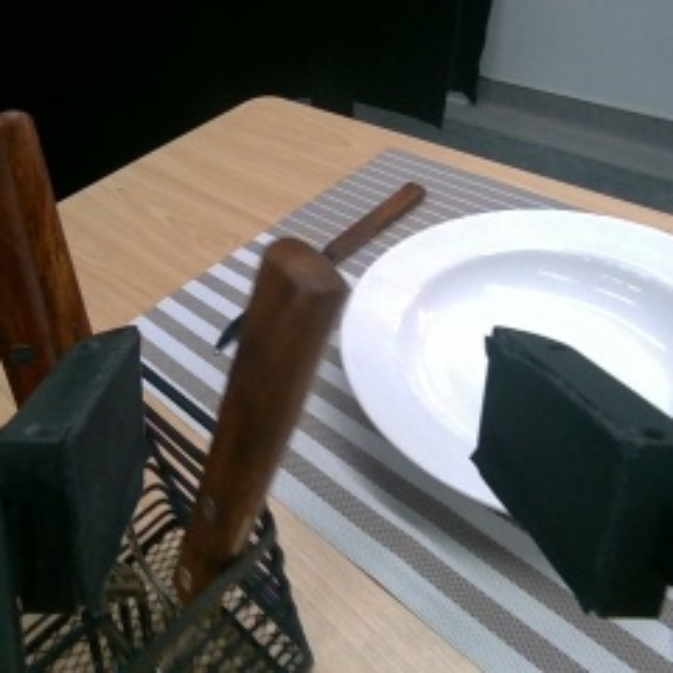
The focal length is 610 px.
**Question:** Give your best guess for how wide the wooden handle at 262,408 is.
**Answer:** 1.4 cm

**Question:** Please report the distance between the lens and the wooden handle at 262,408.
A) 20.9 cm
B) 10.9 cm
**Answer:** B

